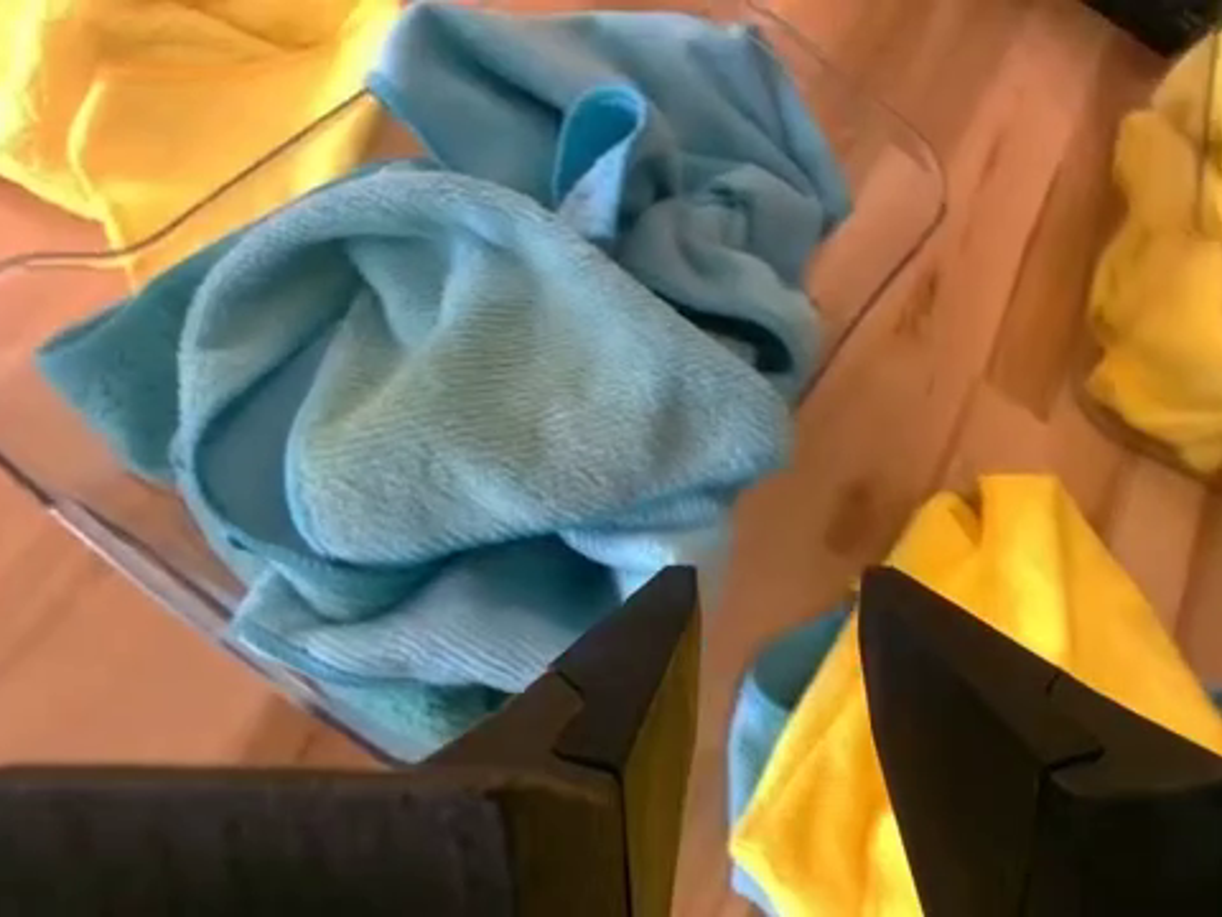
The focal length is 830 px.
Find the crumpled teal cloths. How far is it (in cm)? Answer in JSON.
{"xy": [444, 383], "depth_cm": 18.3}
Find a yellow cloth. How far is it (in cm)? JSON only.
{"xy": [1055, 599], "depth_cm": 31.2}
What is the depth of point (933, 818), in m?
0.080
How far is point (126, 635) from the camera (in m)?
0.259
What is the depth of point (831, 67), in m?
0.438
